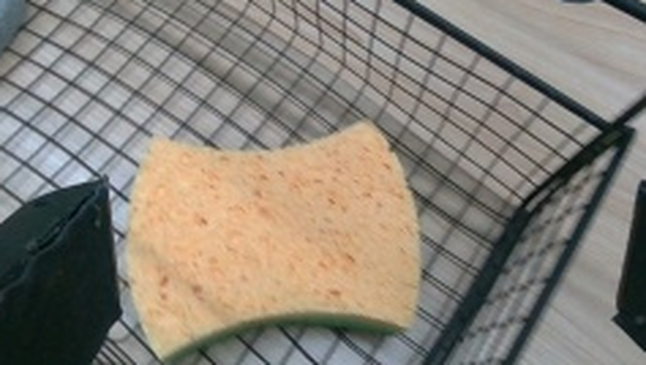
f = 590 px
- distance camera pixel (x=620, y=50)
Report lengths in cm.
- 28.2 cm
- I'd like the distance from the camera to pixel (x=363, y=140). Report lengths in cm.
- 21.9 cm
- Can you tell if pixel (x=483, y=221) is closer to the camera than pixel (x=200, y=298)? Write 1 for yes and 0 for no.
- 0
